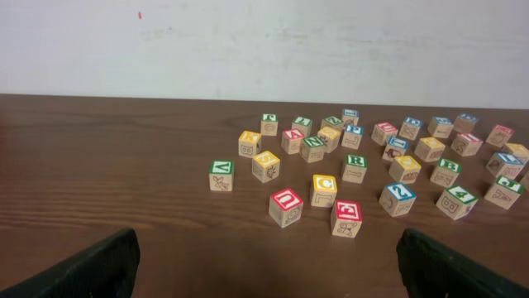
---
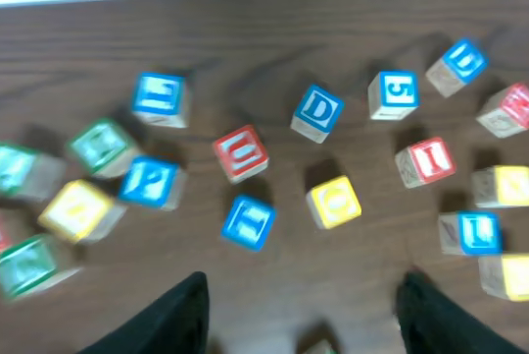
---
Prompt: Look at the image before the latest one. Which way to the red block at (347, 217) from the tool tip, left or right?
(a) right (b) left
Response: (a)

